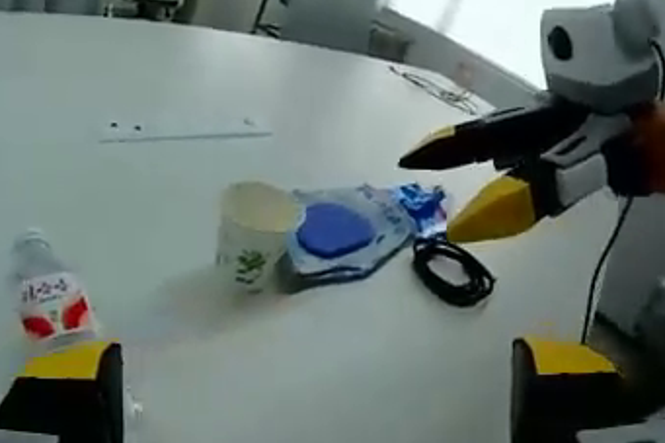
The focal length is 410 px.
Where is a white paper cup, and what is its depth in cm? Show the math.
Position in the image: (260, 213)
Opposite edges: (226, 277), (272, 186)
Size in pixels = sqrt((272 - 226)^2 + (277 - 186)^2) = 102 px
Physical size ≈ 9.0 cm
Depth = focal length * physical size / size in pixels = 410 * 9.0 / 102 = 36.2 cm
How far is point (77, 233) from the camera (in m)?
0.327
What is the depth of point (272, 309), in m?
0.350
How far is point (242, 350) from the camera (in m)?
0.299
